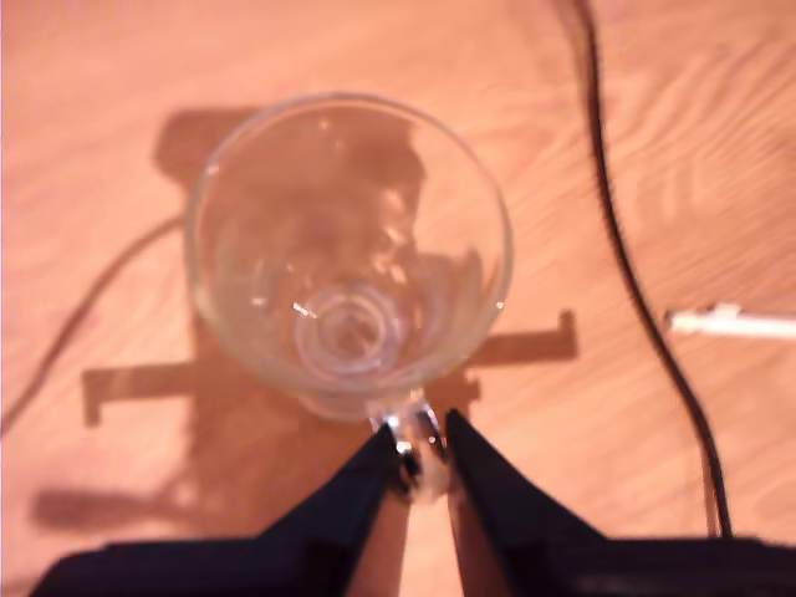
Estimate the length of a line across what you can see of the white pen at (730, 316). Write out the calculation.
Real size ≈ 1.4 cm
Edges: (730, 336), (731, 304)
Apparent size = √((731 - 730)² + (336 - 304)²) = 32 px
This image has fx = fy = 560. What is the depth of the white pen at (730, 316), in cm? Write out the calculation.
Distance = focal length × real size / apparent size = 560 × 1.4 / 32 = 24.5 cm
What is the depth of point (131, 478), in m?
0.206
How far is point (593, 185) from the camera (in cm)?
24.6
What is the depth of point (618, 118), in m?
0.251
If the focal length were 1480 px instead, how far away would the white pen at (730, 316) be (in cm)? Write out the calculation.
Distance = focal length × real size / apparent size = 1480 × 1.4 / 32 = 64.8 cm
